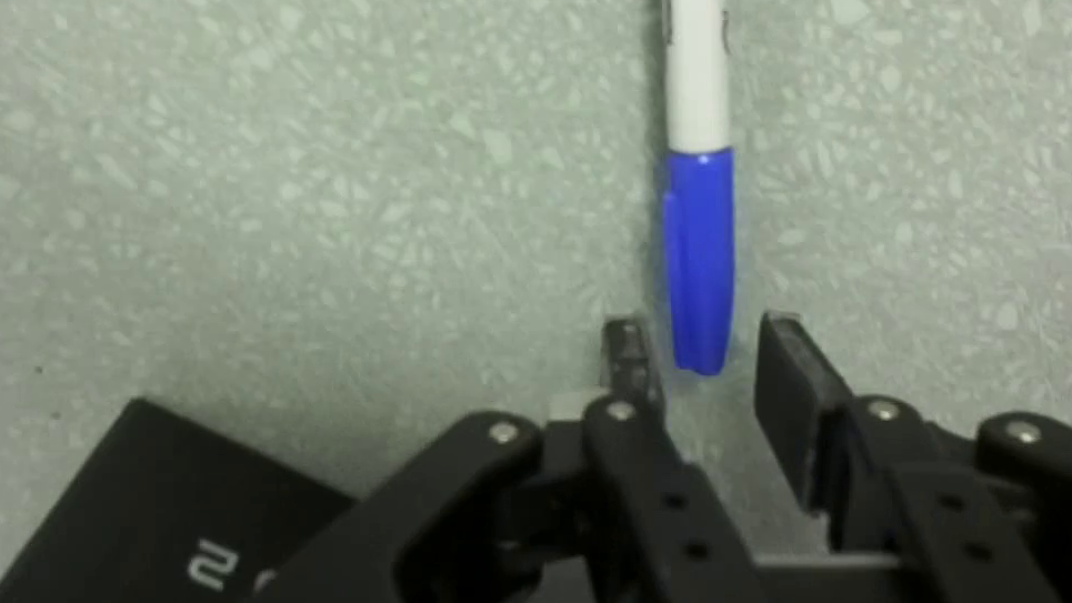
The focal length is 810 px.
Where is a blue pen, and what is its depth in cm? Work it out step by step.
Location: (707, 203)
Edge pixels: (668, 122), (728, 121)
Size in pixels = √((728 - 668)² + (122 - 121)²) = 60 px
Actual size ≈ 1.2 cm
Depth = focal length · actual size / size in pixels = 810 · 1.2 / 60 = 16.2 cm
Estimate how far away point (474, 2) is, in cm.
15.9
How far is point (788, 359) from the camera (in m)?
0.152
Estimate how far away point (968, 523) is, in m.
0.093
